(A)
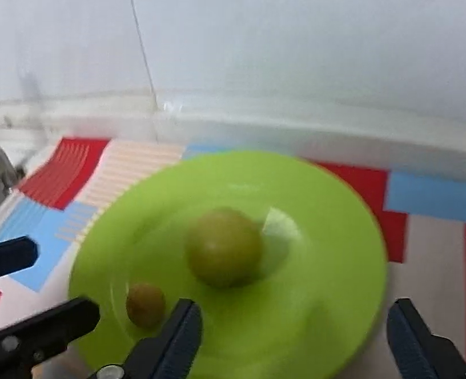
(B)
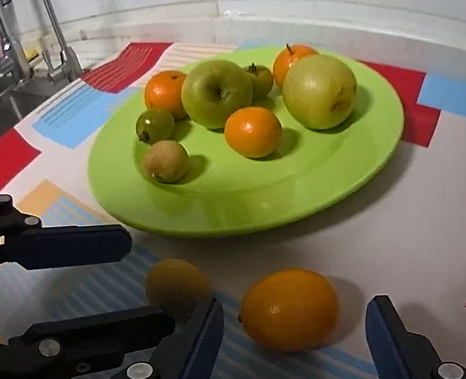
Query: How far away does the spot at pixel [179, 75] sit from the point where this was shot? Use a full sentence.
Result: Judging by eye, the spot at pixel [179, 75] is 25.7 cm from the camera.
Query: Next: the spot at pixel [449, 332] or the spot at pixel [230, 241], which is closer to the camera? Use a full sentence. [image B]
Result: Of the spot at pixel [449, 332] and the spot at pixel [230, 241], the lower depth value goes to the spot at pixel [449, 332].
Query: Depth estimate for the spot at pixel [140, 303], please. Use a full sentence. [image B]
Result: Along the camera's viewing axis, the spot at pixel [140, 303] is 16.3 cm out.
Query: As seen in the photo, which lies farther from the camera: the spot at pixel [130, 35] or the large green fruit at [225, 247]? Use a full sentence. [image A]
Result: As for the spot at pixel [130, 35] and the large green fruit at [225, 247], the farther away is the spot at pixel [130, 35].
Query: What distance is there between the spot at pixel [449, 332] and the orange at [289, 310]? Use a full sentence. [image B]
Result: The estimated distance from the orange at [289, 310] to the spot at pixel [449, 332] is 7.0 cm.
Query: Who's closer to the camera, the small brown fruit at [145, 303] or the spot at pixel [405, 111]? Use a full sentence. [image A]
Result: Of the two, the small brown fruit at [145, 303] and the spot at pixel [405, 111], the one nearest the camera is the small brown fruit at [145, 303].
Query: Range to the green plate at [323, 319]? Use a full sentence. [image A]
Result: The green plate at [323, 319] is at a depth of 18.6 cm.
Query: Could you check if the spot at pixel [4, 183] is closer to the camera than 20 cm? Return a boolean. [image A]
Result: False
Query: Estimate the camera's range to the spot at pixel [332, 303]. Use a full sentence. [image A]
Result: The z-distance from the camera to the spot at pixel [332, 303] is 19.2 cm.
